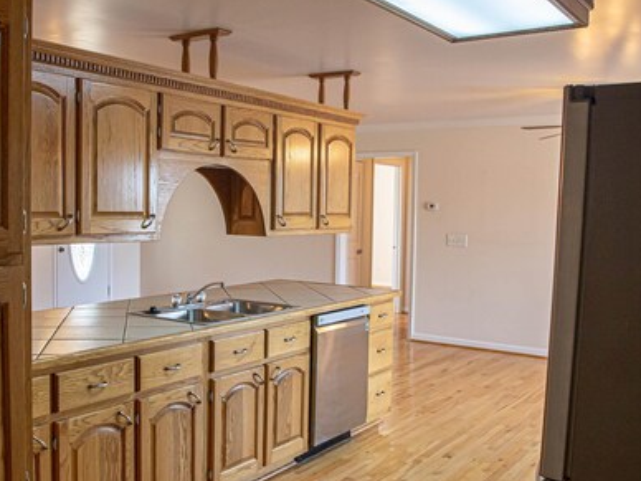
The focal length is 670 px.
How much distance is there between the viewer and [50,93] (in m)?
2.66

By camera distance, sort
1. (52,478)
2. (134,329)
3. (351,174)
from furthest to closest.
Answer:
(351,174)
(134,329)
(52,478)

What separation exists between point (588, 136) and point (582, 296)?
1.02ft

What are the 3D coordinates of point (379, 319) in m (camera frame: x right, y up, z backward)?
(0.39, -0.54, -4.62)

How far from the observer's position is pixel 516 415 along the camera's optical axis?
16.6 ft

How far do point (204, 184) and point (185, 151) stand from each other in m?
5.17

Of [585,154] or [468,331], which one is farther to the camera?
[468,331]

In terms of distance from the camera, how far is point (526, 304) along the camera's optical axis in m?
7.00

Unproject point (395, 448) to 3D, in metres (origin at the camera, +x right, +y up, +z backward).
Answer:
(0.46, -1.31, -4.30)

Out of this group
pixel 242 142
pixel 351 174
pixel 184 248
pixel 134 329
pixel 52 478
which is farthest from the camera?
pixel 184 248

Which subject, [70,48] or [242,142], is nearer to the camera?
[70,48]

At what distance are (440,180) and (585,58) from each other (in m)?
3.20

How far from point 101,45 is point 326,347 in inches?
87.0

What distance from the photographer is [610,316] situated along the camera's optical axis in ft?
4.39

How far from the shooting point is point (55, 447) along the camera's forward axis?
247 centimetres

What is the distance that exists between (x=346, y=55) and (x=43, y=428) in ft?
8.79

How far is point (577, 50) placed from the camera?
4.00 metres

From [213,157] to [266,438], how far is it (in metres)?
1.54

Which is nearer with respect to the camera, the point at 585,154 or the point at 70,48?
the point at 585,154

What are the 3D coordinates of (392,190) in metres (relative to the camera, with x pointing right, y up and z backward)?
(1.11, 0.78, -10.75)

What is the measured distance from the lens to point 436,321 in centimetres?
749

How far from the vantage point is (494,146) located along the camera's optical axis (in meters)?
7.08

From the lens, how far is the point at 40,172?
2.65 metres
